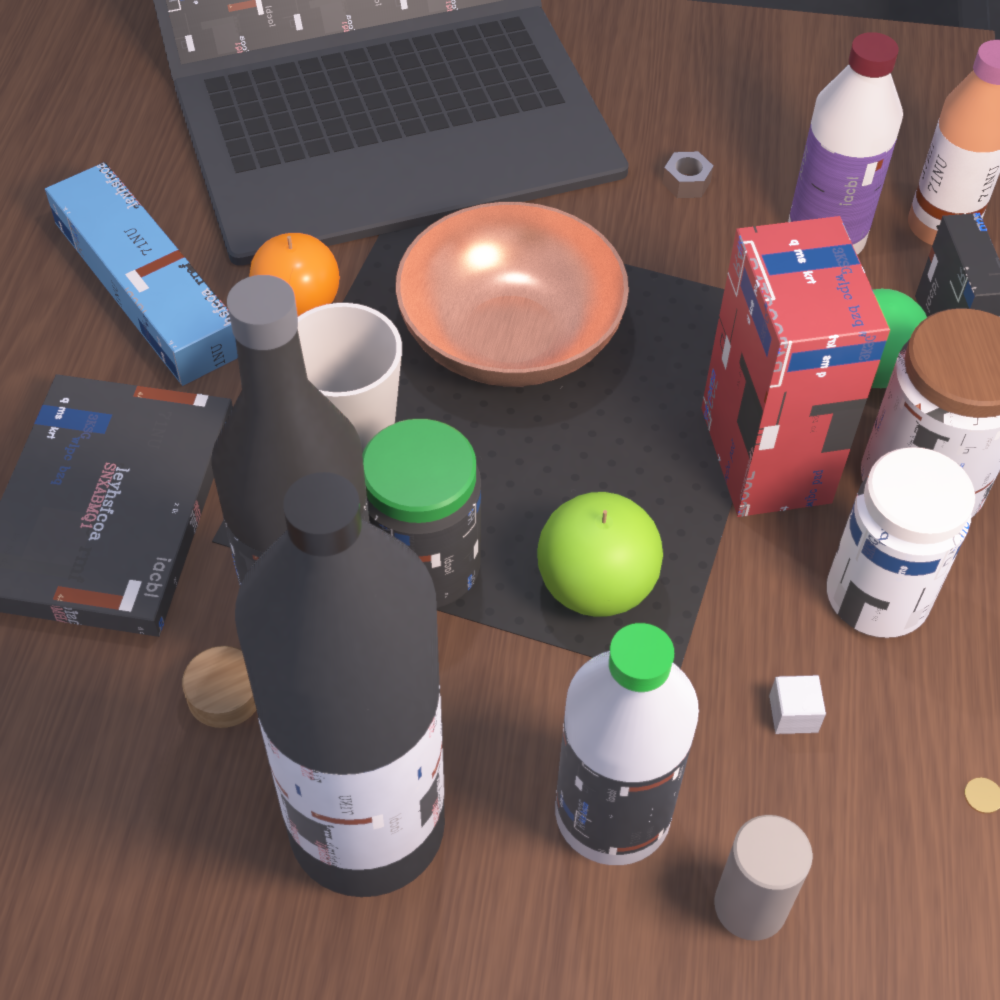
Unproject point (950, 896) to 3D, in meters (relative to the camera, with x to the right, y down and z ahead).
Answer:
(0.247, 0.218, 0.833)

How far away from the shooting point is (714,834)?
2.796ft

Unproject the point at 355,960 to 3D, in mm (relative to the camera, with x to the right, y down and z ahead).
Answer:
(-77, 245, 808)

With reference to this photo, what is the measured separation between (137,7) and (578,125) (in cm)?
39.5

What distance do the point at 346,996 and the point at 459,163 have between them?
625 mm

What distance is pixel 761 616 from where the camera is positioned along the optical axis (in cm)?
93.5

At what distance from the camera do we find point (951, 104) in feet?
3.42

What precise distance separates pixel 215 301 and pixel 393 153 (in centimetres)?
21.0

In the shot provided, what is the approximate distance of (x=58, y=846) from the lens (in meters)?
0.84

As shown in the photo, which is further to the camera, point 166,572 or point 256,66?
point 256,66

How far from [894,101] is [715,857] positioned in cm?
51.5

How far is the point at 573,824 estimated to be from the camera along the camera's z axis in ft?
2.70

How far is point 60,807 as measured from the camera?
2.809 ft

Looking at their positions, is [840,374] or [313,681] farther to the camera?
[840,374]

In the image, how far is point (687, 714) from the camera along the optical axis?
0.74 meters

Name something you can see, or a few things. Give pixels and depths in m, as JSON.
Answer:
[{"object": "bottle", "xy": [347, 691], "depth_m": 0.638}]

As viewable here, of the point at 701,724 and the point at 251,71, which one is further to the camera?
the point at 251,71

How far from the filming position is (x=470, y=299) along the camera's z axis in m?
1.08
